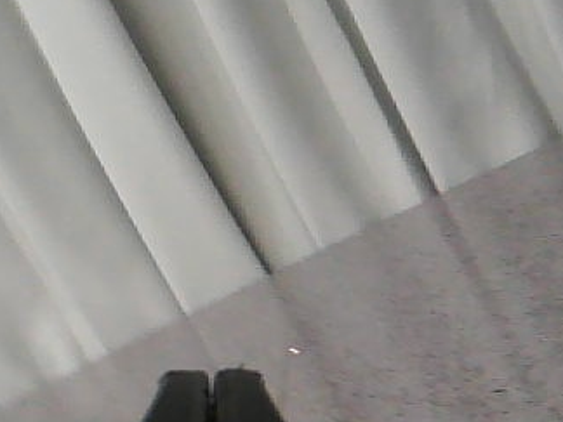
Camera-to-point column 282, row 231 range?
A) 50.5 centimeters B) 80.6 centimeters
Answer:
B) 80.6 centimeters
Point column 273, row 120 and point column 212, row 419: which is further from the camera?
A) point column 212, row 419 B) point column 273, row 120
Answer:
B) point column 273, row 120
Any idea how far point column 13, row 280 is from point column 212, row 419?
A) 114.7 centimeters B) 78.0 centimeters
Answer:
B) 78.0 centimeters
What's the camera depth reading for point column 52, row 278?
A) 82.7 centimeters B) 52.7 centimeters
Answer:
A) 82.7 centimeters
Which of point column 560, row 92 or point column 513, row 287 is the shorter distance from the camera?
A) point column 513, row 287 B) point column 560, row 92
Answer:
A) point column 513, row 287
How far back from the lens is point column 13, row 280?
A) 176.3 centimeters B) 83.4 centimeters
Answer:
B) 83.4 centimeters
